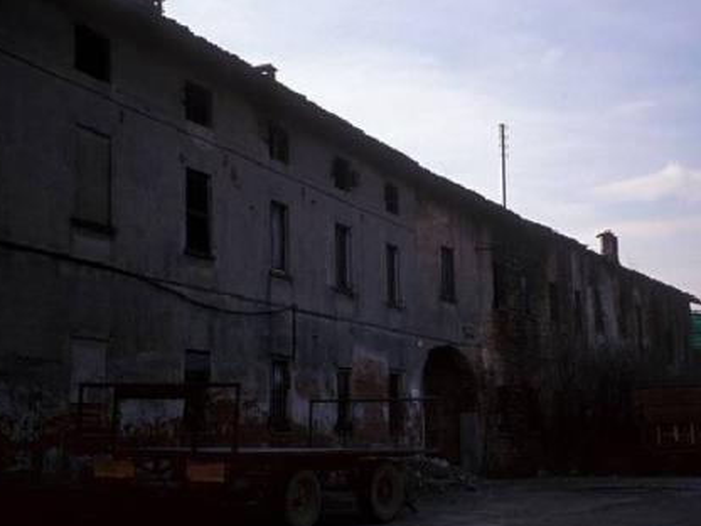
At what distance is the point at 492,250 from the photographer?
1123 inches

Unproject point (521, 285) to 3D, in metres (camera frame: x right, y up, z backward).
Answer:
(5.19, -0.69, -29.75)

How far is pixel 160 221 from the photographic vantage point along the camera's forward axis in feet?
52.6

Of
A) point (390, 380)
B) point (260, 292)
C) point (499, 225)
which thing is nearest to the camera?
point (260, 292)

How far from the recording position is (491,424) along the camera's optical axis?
27060 mm

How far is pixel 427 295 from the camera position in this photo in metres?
25.0

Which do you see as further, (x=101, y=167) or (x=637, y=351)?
(x=637, y=351)

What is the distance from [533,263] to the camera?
30.6m

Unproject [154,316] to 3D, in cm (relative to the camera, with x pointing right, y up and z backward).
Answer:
(-306, -83, -1562)

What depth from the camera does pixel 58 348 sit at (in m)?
13.7

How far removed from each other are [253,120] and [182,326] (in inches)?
178

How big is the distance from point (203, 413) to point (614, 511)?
21.1ft

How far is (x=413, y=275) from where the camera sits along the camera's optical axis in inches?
960

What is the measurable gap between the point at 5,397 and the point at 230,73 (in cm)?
738

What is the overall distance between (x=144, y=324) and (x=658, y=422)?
50.5ft

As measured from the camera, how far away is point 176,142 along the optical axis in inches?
654

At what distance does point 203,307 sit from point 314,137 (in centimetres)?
541

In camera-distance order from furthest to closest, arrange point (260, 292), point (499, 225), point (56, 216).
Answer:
1. point (499, 225)
2. point (260, 292)
3. point (56, 216)

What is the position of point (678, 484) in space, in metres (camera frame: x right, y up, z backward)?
(7.00, -4.73, -20.77)

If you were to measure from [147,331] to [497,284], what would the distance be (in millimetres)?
15342

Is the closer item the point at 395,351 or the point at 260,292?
the point at 260,292

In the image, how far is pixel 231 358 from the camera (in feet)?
56.8
